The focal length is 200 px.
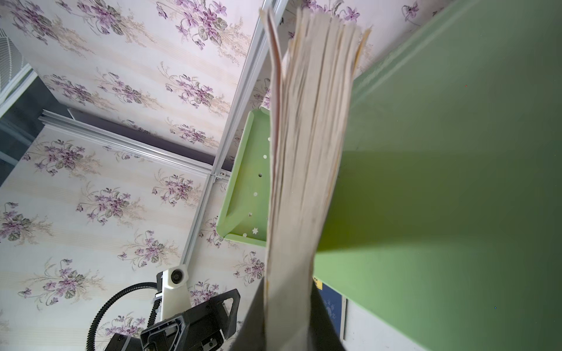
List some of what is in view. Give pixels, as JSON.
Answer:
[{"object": "pale green shelf", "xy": [456, 152]}, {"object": "yellow book", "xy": [304, 152]}]

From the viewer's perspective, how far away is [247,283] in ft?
2.615

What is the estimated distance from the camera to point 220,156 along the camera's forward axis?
2.257 ft

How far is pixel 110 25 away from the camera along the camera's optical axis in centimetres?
42.5

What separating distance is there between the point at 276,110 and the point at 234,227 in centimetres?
25.2

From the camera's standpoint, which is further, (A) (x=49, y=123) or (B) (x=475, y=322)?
(A) (x=49, y=123)

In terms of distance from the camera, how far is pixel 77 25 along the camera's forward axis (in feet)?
1.435

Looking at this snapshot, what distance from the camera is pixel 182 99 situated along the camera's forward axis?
59.4 centimetres

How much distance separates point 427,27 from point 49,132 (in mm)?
1037

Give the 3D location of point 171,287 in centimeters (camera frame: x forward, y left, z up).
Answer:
(32.5, 18.6, -17.5)

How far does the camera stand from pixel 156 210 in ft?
2.408

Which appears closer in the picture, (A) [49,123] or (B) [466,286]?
(B) [466,286]

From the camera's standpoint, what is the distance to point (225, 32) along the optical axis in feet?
1.296

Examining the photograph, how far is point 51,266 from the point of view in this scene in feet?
1.907

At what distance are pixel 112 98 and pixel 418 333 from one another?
0.875 metres

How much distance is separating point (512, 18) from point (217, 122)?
65.8 centimetres

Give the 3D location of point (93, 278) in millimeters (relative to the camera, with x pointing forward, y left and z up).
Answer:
(612, 593, -305)
